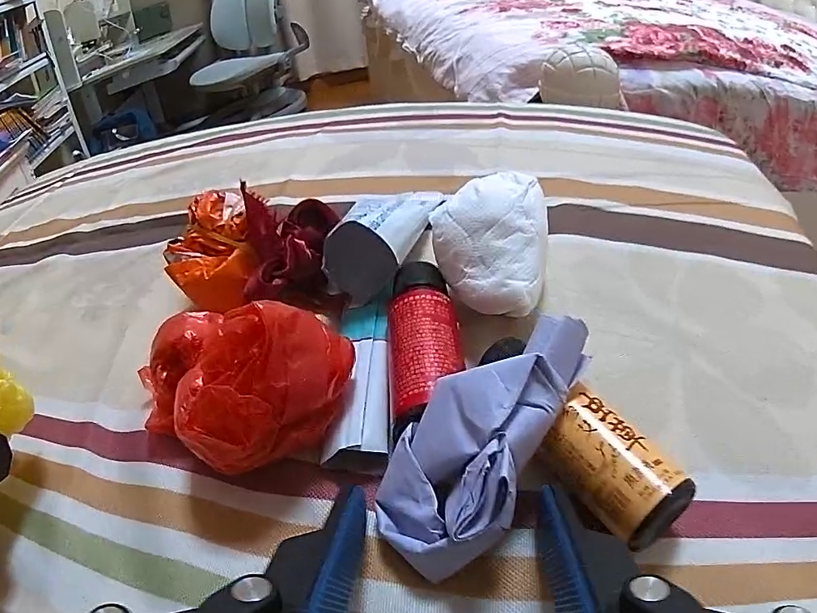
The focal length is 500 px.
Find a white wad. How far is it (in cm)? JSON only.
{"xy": [501, 243], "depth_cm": 15.9}
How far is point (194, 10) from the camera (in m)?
1.860
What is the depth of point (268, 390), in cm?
11.9
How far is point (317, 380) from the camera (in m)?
0.128
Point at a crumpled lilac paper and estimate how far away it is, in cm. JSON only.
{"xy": [476, 441], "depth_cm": 11.3}
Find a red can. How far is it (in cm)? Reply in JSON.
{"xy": [424, 352], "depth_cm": 14.4}
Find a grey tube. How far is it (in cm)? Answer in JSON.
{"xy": [371, 247], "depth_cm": 16.6}
